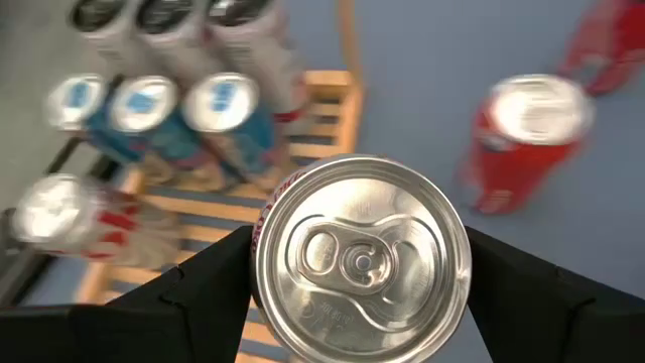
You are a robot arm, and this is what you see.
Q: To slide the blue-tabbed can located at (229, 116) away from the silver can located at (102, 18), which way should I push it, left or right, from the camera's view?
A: right
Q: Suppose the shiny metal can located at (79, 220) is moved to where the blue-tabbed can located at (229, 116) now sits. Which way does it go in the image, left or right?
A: right
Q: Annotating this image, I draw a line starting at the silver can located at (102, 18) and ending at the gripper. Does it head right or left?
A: right
